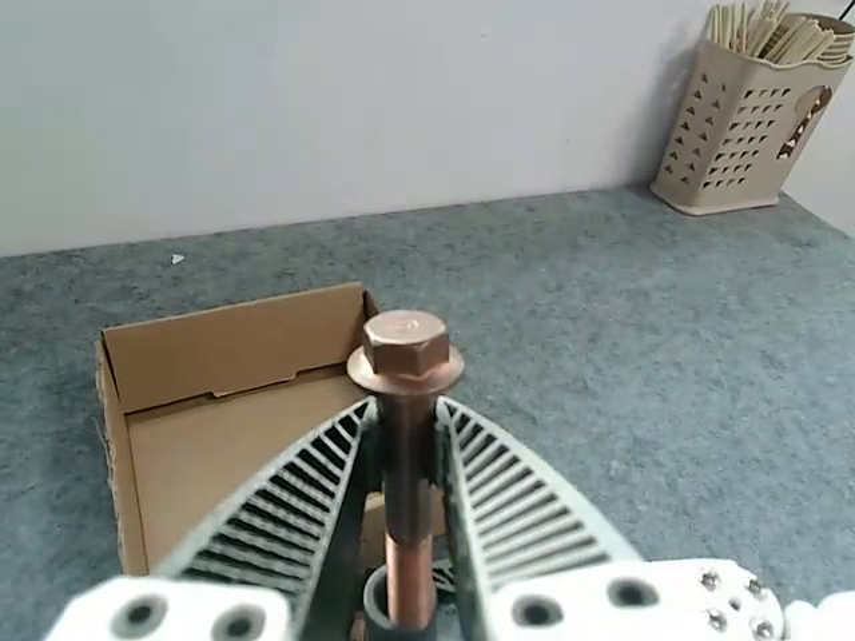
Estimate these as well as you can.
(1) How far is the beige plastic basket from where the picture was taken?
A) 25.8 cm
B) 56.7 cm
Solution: B
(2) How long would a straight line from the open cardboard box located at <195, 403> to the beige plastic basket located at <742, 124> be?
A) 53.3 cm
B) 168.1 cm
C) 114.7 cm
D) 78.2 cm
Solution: A
